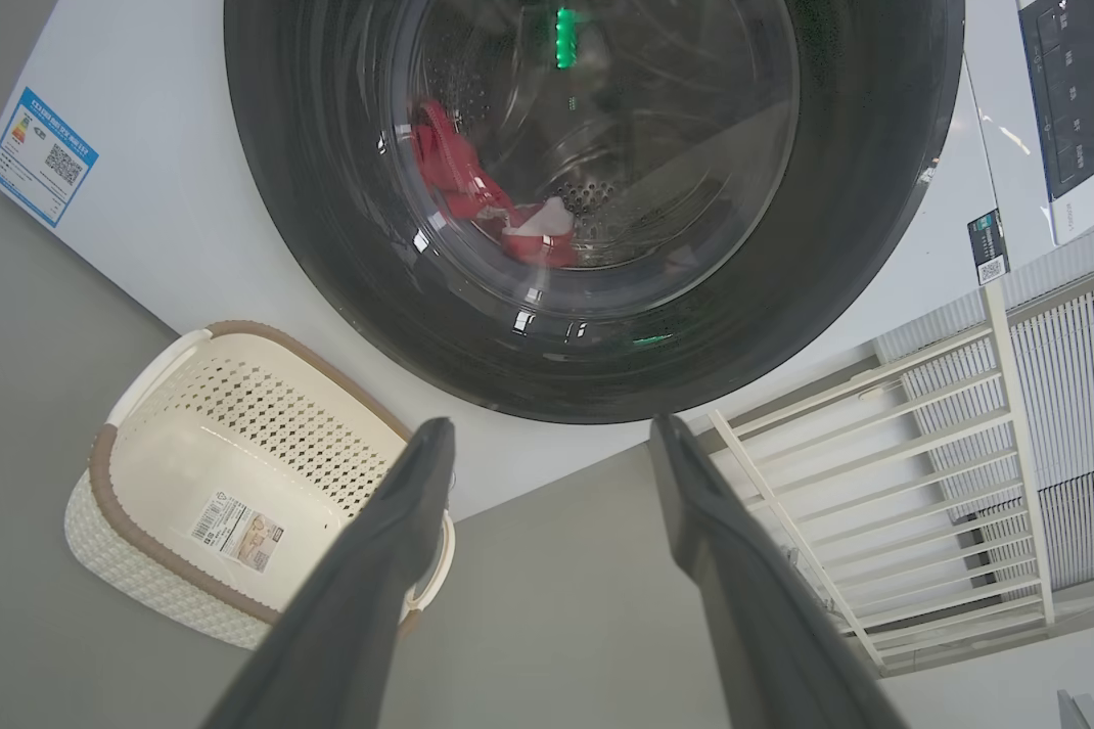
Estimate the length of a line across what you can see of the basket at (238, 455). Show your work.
Real span ≈ 24.5 cm
Opposite edges: (133, 597), (314, 355)
Span in the image = √((314 - 133)² + (597 - 355)²) = 302 px
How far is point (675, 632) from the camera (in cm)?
123.0
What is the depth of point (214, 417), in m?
0.515
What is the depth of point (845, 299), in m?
0.385
